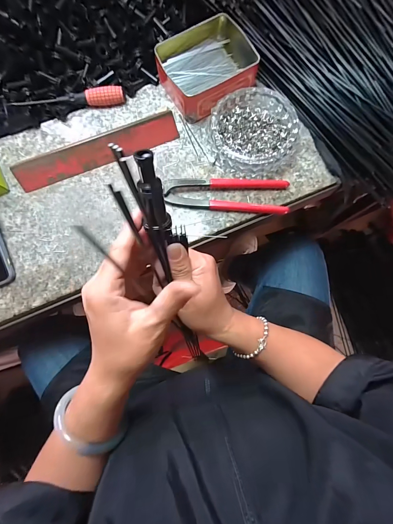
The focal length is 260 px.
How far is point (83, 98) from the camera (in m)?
0.365
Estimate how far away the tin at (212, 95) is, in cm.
37.1
